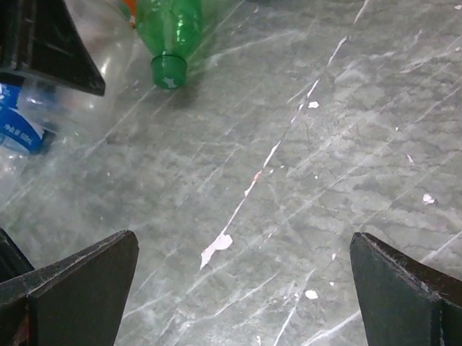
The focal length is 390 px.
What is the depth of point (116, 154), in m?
0.380
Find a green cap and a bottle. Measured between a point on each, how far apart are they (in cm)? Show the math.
Green cap: at (169, 64), depth: about 34.0 cm
Bottle: at (169, 1), depth: about 35.3 cm
Difference across the image: about 6.3 cm
Depth difference = 35.3 - 34.0 = 1.3 cm
Distance = sqrt(difference across the image^2 + depth difference^2) = sqrt(6.3^2 + 1.3^2) = 6.4 cm
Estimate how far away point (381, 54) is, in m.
0.288
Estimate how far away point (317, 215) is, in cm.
26.8
